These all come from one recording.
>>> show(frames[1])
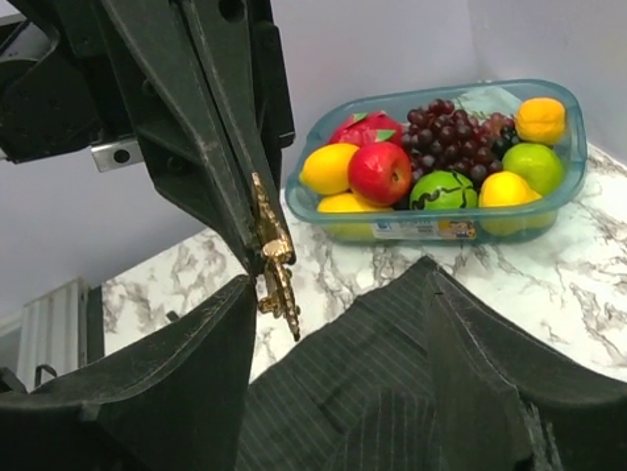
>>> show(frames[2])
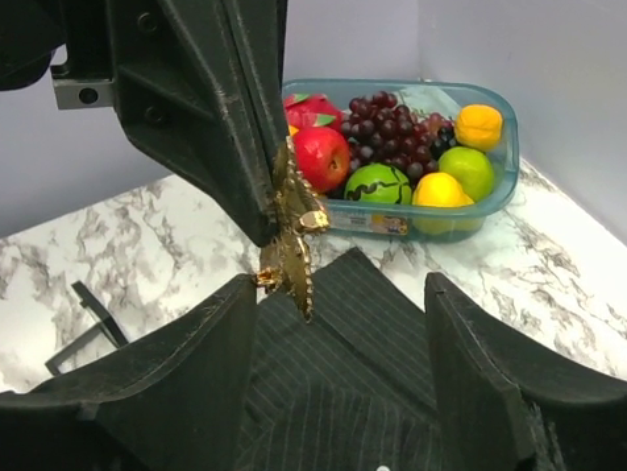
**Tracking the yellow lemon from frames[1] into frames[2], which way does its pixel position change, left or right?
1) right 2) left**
1

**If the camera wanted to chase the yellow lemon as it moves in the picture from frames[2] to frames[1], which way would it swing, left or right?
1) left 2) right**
1

